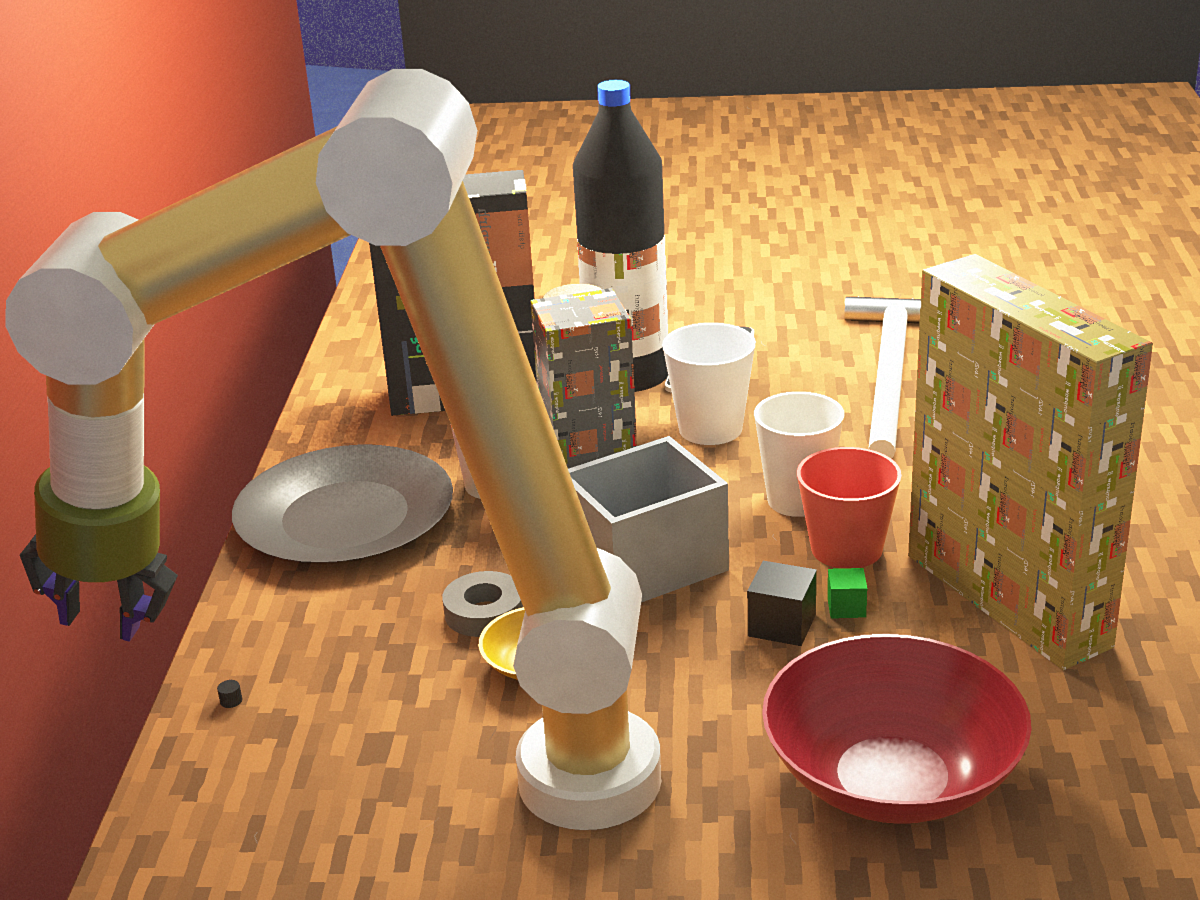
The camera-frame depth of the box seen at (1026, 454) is four feet.
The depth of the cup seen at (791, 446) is five feet.
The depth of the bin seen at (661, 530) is five feet.
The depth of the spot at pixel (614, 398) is five feet.
